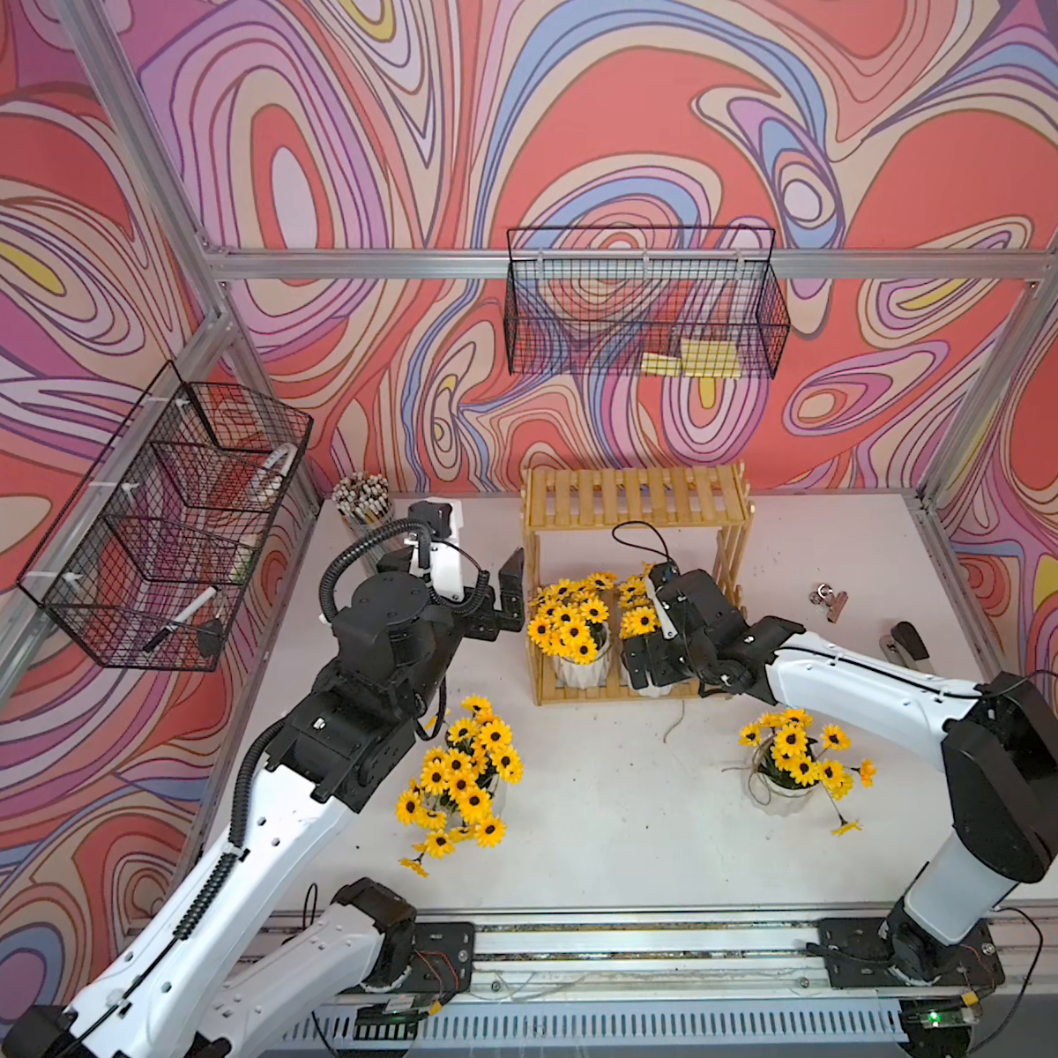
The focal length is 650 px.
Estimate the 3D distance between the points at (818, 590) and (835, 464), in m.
0.31
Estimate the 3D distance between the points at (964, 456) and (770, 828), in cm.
77.2
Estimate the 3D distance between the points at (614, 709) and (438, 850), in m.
0.32
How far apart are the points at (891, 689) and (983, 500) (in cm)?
75.7
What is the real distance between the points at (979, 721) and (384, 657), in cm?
45.3
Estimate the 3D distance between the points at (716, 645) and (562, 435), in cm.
61.1
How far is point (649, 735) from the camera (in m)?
0.93
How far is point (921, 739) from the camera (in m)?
0.50
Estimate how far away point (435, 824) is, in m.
0.72
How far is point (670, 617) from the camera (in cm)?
71.3
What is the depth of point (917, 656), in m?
0.96
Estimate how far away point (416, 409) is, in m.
1.13
